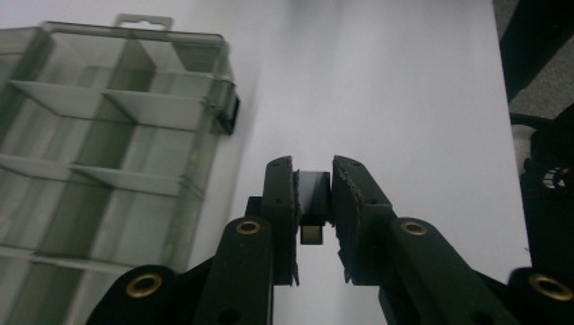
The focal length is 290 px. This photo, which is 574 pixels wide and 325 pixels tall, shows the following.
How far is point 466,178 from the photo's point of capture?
0.19 meters

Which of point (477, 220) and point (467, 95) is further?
point (467, 95)

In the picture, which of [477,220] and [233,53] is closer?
[477,220]

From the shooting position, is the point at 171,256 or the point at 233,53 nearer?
the point at 171,256

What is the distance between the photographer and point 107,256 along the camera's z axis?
0.18 meters

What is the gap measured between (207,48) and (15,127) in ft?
0.45

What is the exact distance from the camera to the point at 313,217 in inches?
3.48

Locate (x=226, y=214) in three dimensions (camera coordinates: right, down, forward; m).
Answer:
(-0.039, 0.033, 0.189)

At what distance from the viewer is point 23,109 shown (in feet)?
0.63

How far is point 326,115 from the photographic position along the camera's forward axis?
212mm

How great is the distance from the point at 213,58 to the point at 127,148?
3.39 inches

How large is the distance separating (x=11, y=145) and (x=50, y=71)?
0.06 metres

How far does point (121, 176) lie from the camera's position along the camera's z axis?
16.3 cm

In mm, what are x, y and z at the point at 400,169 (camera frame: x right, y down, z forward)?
(75, 5, 196)

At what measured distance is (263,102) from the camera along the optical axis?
0.714 feet

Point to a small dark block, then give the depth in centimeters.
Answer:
[313,194], 9.1 centimeters

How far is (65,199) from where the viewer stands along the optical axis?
157 millimetres

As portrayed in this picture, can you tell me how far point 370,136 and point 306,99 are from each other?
0.05 m

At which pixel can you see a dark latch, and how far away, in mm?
[232, 113], 195 mm
